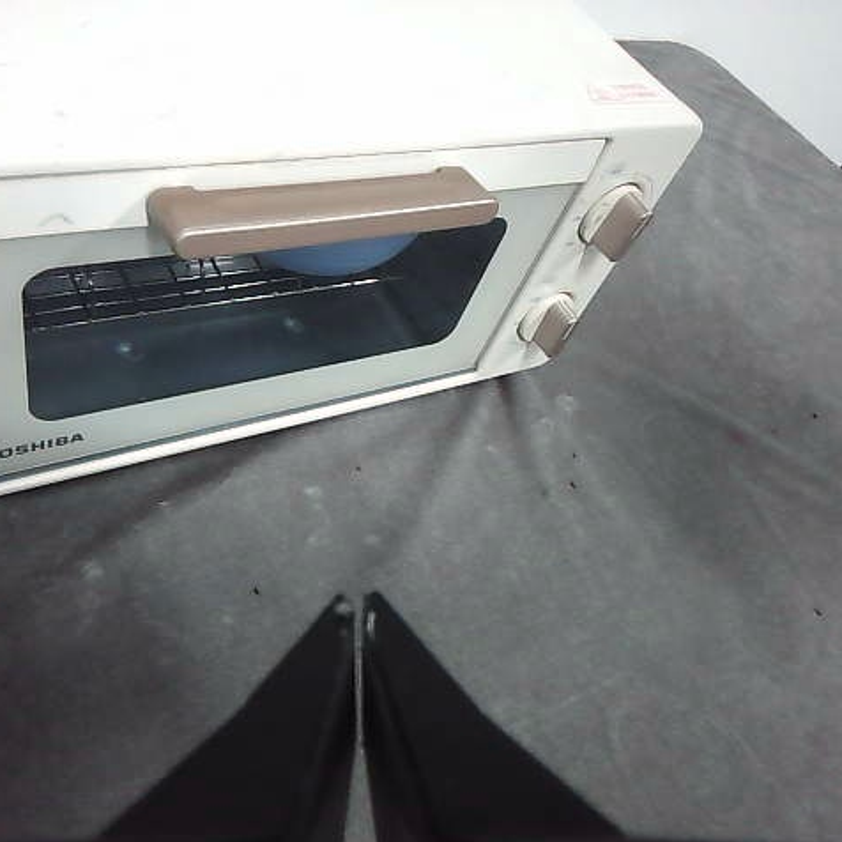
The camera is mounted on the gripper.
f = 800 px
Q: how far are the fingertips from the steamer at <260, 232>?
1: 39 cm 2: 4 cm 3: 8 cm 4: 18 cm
4: 18 cm

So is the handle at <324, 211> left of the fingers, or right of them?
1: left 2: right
1: left

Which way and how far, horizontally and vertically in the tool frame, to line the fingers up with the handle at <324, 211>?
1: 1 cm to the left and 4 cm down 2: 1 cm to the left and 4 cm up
2: 1 cm to the left and 4 cm up

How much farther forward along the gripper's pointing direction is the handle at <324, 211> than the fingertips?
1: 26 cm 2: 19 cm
2: 19 cm

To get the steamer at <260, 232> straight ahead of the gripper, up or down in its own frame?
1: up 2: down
1: up

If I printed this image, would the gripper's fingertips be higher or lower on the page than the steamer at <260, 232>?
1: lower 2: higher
1: lower

